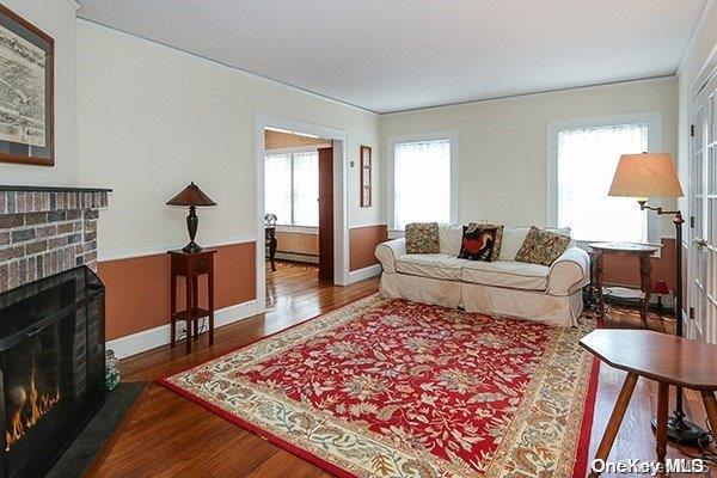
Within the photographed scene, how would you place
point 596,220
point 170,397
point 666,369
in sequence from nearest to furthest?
1. point 666,369
2. point 170,397
3. point 596,220

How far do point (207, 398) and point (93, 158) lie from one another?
1950 millimetres

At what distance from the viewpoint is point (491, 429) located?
7.35ft

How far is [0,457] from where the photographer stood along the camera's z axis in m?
1.60

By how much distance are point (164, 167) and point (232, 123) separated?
2.94 ft

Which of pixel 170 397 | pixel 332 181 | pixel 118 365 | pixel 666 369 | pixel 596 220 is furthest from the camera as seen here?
pixel 332 181

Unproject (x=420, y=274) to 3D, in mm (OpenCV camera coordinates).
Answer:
(712, 408, 4871)

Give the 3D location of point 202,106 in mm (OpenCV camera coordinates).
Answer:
(-1442, -1221, 3891)

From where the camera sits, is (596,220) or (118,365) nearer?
(118,365)

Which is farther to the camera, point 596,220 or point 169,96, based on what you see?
point 596,220

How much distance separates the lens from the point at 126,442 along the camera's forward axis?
217 centimetres

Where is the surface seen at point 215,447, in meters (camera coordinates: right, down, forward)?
(-0.72, 1.05, 2.12)

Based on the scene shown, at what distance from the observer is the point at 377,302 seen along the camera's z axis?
491 cm

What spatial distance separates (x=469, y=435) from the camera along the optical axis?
86.0 inches

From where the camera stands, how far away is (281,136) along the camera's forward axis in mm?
8078

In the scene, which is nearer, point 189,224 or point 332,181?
point 189,224

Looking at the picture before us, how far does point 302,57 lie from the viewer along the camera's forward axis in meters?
3.90

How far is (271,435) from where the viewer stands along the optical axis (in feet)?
7.23

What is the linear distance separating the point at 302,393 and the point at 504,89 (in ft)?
14.0

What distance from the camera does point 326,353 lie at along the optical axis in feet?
11.0

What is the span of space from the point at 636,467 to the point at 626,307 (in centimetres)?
325

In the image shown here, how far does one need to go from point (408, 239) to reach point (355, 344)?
2170 millimetres

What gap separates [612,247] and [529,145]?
6.11ft
